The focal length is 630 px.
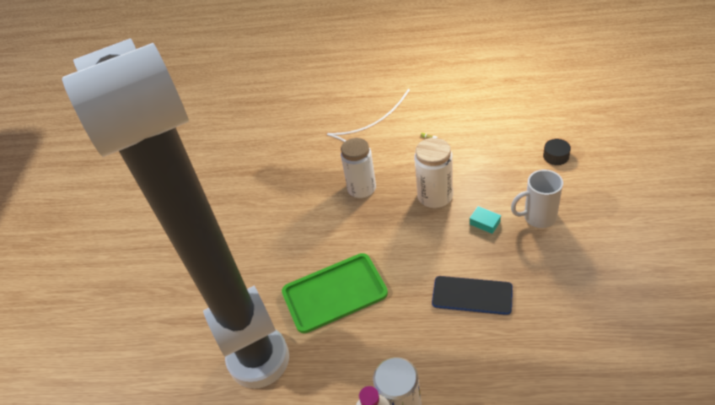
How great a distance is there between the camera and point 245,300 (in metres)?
1.006

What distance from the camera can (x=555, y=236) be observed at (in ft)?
4.275

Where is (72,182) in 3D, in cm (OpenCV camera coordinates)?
(-72.2, -5.0, 159.8)

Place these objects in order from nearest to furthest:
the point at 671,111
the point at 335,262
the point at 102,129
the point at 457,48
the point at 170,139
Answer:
the point at 102,129
the point at 170,139
the point at 335,262
the point at 671,111
the point at 457,48

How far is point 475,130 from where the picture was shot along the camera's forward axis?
1.544 meters

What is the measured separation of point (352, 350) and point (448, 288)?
0.226 metres

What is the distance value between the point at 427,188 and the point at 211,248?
0.610 metres

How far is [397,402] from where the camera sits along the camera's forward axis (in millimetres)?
1007

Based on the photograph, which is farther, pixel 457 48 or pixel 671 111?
pixel 457 48

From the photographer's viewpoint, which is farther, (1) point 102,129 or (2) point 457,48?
(2) point 457,48

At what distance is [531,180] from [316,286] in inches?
19.39

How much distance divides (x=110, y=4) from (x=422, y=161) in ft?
4.807

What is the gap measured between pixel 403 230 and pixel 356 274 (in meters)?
0.149

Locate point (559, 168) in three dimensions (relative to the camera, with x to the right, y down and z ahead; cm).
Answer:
(45.8, -7.7, 142.7)

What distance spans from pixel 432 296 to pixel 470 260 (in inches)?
4.75

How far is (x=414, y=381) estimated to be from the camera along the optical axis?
1.013 meters

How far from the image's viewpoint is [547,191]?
1.328 meters

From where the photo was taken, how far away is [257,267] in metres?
1.346

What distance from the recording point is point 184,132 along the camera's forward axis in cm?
167.8

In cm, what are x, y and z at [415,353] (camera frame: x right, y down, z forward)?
(10.7, 28.0, 116.6)

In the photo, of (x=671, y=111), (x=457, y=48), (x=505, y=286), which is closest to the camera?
(x=505, y=286)

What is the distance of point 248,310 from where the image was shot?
3.367 feet

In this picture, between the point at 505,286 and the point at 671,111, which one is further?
the point at 671,111
